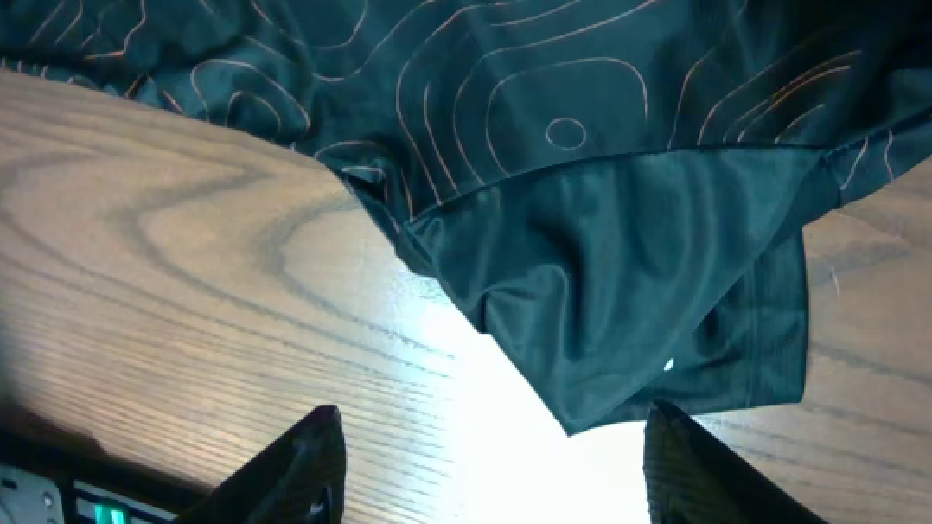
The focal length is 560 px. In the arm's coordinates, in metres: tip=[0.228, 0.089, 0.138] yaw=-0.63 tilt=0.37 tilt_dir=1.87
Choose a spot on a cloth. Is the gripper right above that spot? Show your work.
Cloth: pixel (593, 104)
Where the gripper would land: (591, 268)
Gap right in the picture ~ -0.004 m
Gap up in the picture ~ 0.060 m
Picture right, in the arm's axes = (cos(yaw), sin(yaw)) = (cos(-0.63), sin(-0.63)) = (0.808, -0.589)
Picture up, in the arm's axes = (-sin(yaw), cos(yaw)) = (0.589, 0.808)
Move = gap right * picture right + gap up * picture up = -0.004 * (0.808, -0.589) + 0.060 * (0.589, 0.808) = (0.032, 0.051) m
Goal = tip + move = (0.228, 0.089) + (0.032, 0.051) = (0.260, 0.140) m
Length of the move = sqrt(0.032**2 + 0.051**2) = 0.060 m
Lined up (within 0.02 m)? 0.060 >= 0.02, so no
